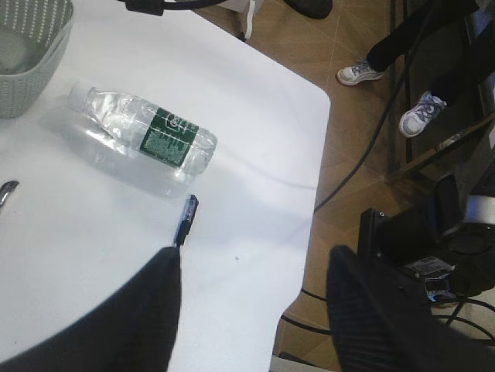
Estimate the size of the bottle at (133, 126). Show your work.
Physical span ≈ 17.4 cm
Opposite edges: (70, 95), (207, 163)
Span in pixels = √((207 − 70)² + (163 − 95)²) = 153 px
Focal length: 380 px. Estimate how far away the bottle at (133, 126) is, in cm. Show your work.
Depth = focal length × physical span ÷ span in pixels = 380 × 17.4 ÷ 153 = 43.2 cm
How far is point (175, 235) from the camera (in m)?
0.450
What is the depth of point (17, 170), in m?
0.405
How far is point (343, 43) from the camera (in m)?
2.421
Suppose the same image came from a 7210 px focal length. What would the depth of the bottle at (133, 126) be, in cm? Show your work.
Depth = focal length × physical span ÷ span in pixels = 7210 × 17.4 ÷ 153 = 820.0 cm
